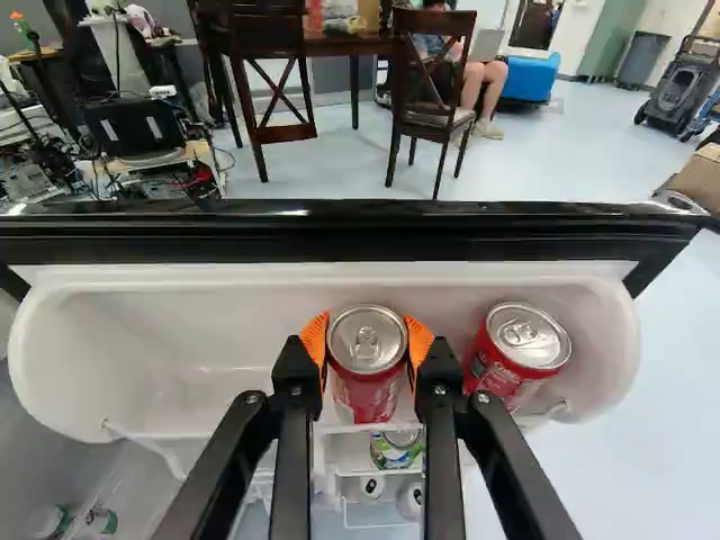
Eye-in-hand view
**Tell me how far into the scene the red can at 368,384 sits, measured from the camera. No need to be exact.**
About 17 centimetres.

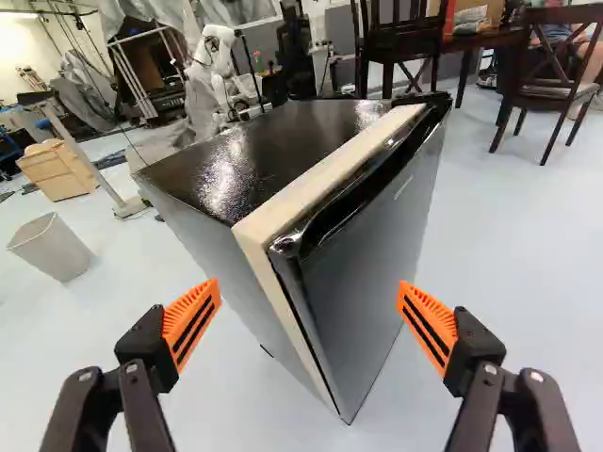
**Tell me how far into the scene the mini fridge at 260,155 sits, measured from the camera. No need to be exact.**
About 37 centimetres.

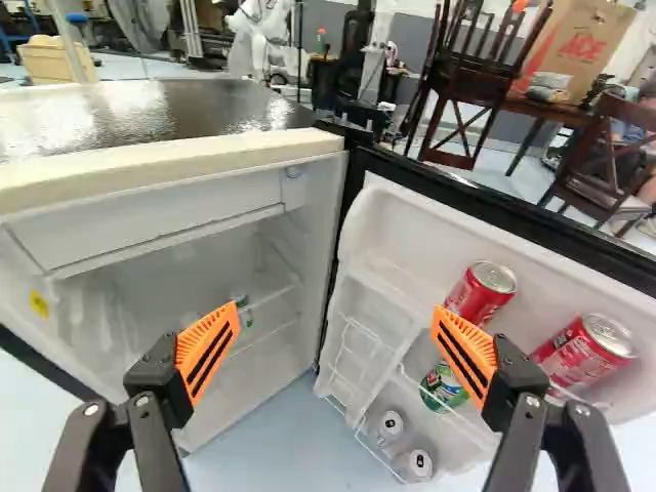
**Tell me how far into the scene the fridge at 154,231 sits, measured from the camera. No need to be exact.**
About 34 centimetres.

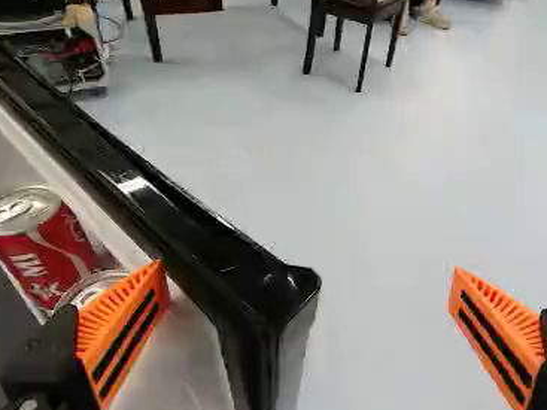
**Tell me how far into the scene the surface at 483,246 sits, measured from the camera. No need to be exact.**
About 115 centimetres.

